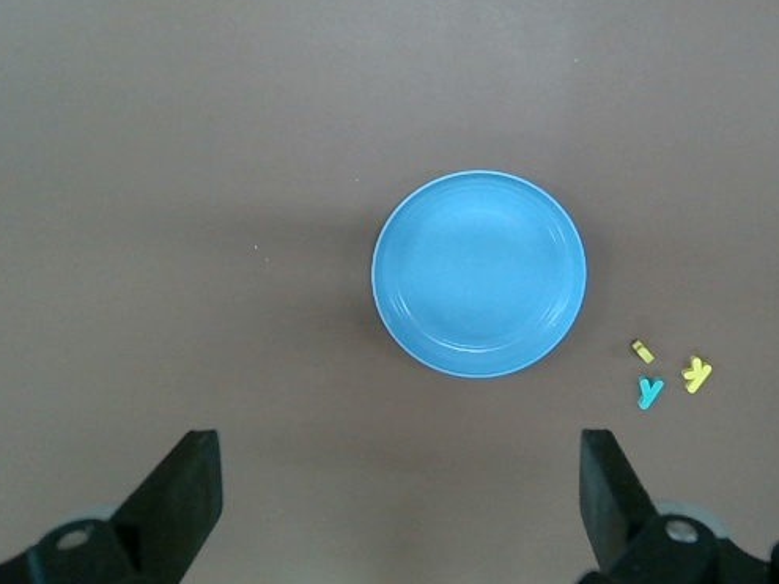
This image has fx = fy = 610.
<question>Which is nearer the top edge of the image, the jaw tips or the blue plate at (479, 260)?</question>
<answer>the blue plate at (479, 260)</answer>
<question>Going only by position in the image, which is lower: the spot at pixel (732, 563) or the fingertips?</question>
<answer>the spot at pixel (732, 563)</answer>
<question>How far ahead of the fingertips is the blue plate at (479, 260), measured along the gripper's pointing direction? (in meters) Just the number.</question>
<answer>0.416</answer>
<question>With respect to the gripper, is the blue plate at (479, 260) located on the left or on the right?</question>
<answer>right</answer>
